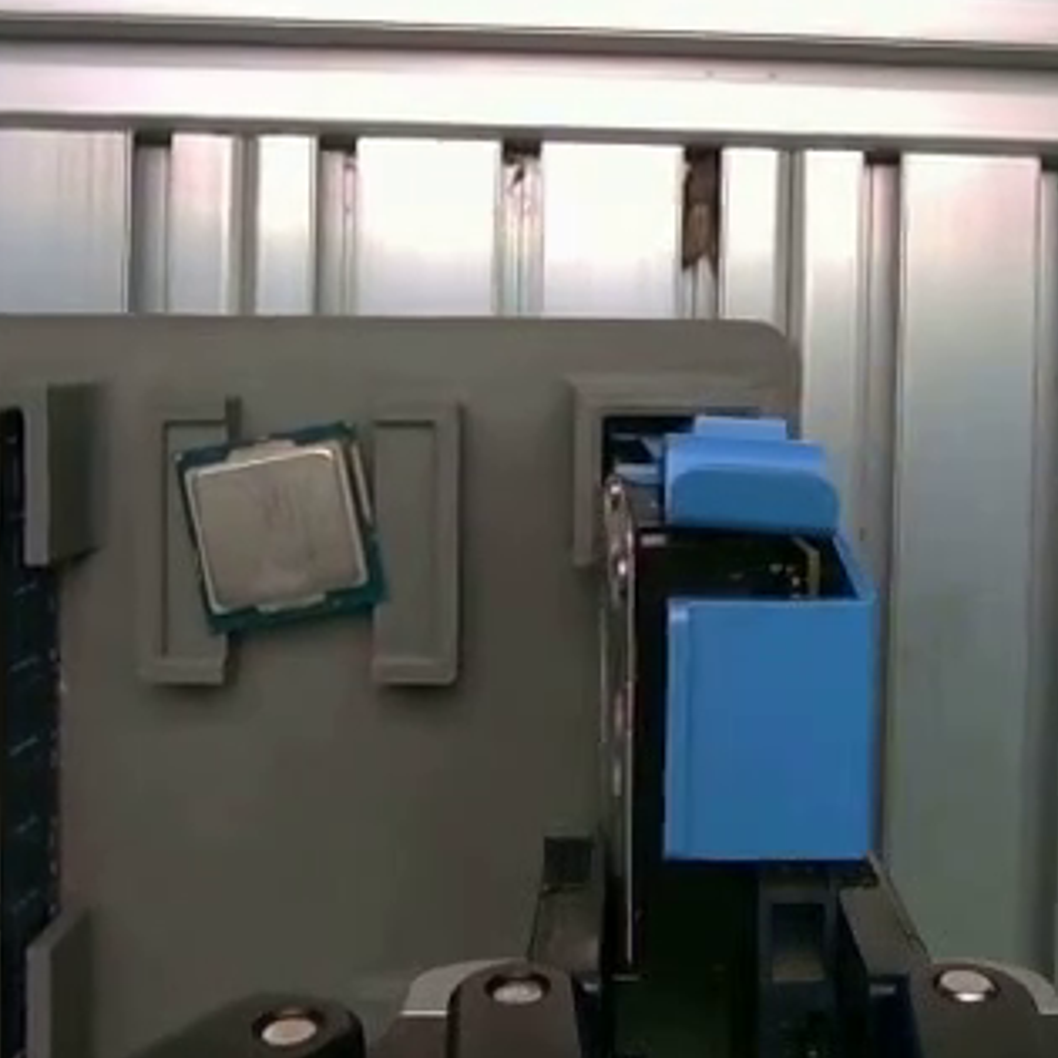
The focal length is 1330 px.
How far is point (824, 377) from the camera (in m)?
0.295
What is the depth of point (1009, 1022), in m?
0.102
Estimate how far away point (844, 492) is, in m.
0.296
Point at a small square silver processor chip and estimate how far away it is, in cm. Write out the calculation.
Pixel: (273, 508)
Edge pixels: (197, 541), (364, 507)
Span in pixels = √((364 − 197)² + (541 − 507)²) = 170 px
Real span ≈ 3.5 cm
Distance = focal length × real span ÷ span in pixels = 1330 × 3.5 ÷ 170 = 27.4 cm
